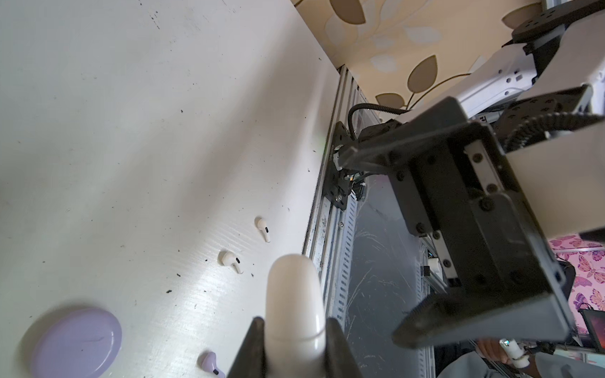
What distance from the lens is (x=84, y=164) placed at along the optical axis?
0.671 ft

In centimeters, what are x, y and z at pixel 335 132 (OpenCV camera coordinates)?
(7.4, -11.8, 54.1)

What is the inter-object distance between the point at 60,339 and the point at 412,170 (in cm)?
27.6

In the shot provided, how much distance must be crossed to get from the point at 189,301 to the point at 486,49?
0.783 meters

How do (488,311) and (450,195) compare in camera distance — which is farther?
(450,195)

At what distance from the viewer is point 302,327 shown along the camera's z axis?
2.87 inches

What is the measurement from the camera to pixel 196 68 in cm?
31.5

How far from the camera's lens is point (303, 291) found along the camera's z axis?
8.0 centimetres

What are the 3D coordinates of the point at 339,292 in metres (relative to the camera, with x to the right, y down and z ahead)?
(0.065, 0.171, 0.418)

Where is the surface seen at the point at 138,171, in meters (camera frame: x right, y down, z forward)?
(-0.165, -0.016, 0.235)

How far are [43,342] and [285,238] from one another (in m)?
0.258

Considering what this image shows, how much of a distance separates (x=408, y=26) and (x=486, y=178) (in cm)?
58.1

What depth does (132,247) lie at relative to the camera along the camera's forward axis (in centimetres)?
21.6

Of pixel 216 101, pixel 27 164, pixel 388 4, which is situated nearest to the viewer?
pixel 27 164

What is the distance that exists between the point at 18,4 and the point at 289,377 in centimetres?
33.4

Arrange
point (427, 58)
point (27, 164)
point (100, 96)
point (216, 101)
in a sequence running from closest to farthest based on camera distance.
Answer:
point (27, 164)
point (100, 96)
point (216, 101)
point (427, 58)

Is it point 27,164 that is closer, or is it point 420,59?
point 27,164

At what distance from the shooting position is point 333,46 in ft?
2.162

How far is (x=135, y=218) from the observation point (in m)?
0.223

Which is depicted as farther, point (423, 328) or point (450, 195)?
point (450, 195)

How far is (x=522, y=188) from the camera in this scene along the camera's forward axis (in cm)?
14.8

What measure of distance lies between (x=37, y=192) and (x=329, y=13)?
0.650 meters

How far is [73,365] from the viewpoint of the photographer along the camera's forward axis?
0.158 m
